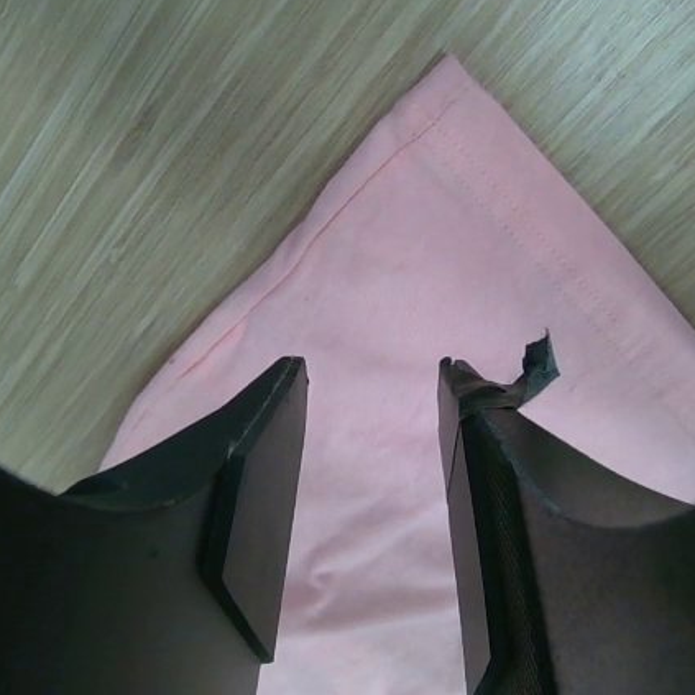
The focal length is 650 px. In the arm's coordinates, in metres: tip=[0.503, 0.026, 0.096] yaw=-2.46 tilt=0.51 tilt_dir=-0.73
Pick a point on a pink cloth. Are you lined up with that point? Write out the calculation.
Pink cloth: pixel (451, 243)
Spot straight below the gripper: (393, 270)
Offset right in the image ≈ 0.020 m
Offset up in the image ≈ 0.010 m
Image right, in the arm's axes = (cos(yaw), sin(yaw)) = (cos(-2.46), sin(-2.46)) = (-0.777, -0.630)
Image up, in the arm's axes = (-sin(yaw), cos(yaw)) = (0.630, -0.777)
Move = offset right × image right + offset up × image up = 0.020 × (-0.777, -0.630) + 0.010 × (0.630, -0.777) = (-0.009, -0.020) m
Target = tip + move = (0.503, 0.026) + (-0.009, -0.020) = (0.494, 0.006) m
Length of the move = √((-0.009)² + (-0.020)²) = 0.022 m
Lined up (within 0.02 m)? 0.022 ≥ 0.02, so no
